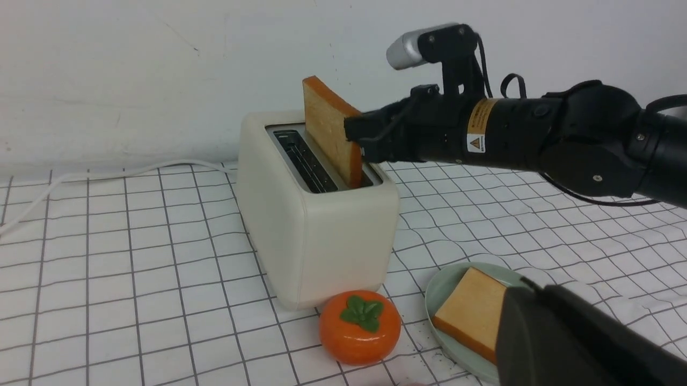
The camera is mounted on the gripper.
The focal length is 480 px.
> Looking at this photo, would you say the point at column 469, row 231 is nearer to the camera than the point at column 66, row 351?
No
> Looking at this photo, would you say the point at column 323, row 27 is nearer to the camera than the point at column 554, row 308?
No
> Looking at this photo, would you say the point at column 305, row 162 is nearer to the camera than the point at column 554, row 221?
Yes
